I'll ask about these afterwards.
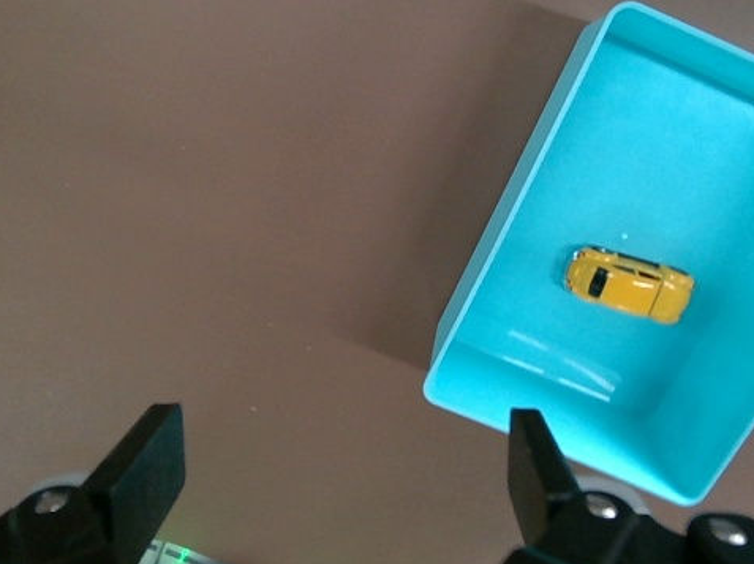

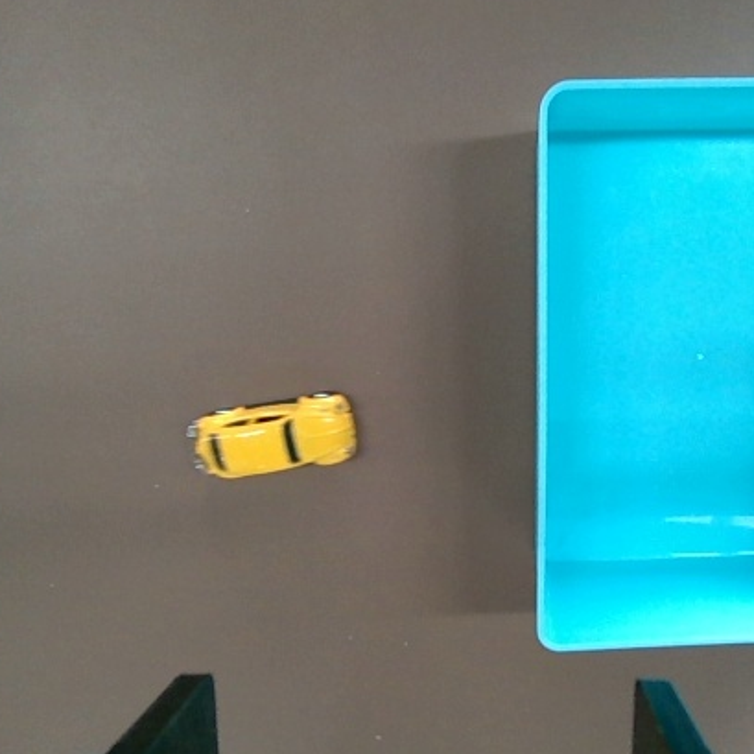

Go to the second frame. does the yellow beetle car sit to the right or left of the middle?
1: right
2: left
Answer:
2
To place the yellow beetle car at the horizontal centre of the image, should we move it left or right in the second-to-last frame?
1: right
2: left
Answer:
2
